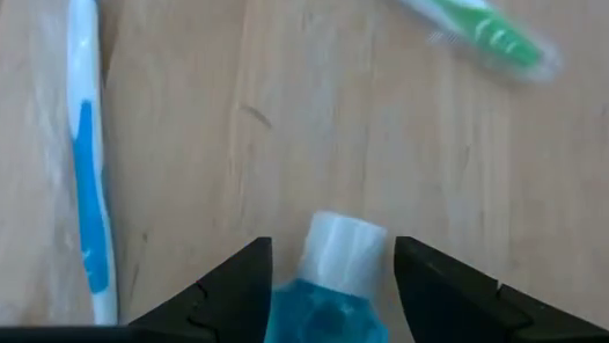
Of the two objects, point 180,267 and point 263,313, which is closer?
point 263,313

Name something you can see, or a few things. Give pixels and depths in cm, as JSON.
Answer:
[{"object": "white cap", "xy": [343, 253], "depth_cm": 11.4}, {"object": "green toothbrush", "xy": [469, 22], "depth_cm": 12.5}]

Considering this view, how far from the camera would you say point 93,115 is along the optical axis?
12.3cm

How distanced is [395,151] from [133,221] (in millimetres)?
89

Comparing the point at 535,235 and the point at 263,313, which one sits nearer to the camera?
the point at 263,313

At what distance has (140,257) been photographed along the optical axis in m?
0.12

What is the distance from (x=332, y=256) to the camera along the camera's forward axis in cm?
11.4

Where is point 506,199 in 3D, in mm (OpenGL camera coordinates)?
(64, -9, -118)

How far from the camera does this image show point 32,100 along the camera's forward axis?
0.13 meters

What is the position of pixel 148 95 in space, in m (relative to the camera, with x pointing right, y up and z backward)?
(-0.054, 0.026, -0.130)

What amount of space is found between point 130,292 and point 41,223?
0.04 meters

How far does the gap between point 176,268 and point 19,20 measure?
11.1 centimetres

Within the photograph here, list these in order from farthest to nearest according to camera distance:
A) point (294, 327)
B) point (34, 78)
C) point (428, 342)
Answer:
point (34, 78), point (294, 327), point (428, 342)

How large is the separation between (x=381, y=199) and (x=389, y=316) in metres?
0.04

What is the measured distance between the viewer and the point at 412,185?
0.12m

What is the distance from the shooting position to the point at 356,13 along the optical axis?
13.5cm

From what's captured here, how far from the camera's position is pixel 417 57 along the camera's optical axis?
13.0cm

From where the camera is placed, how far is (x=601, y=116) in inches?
4.86
